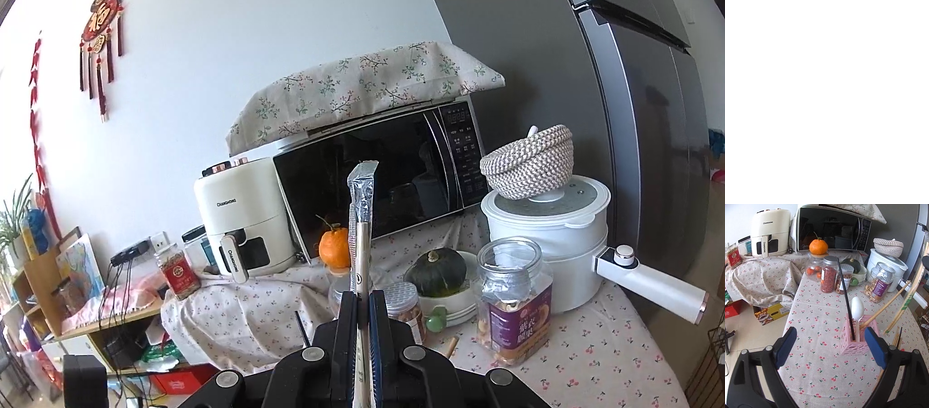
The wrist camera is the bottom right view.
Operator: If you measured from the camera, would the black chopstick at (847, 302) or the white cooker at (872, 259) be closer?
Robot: the black chopstick
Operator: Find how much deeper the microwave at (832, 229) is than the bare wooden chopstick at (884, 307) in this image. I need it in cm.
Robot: 19.7 cm
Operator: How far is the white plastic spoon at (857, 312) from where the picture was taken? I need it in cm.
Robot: 20.7 cm
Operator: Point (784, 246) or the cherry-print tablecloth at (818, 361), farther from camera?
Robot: point (784, 246)
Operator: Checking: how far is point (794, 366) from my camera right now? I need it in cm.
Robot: 20.5 cm
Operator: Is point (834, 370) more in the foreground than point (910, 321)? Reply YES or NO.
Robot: YES
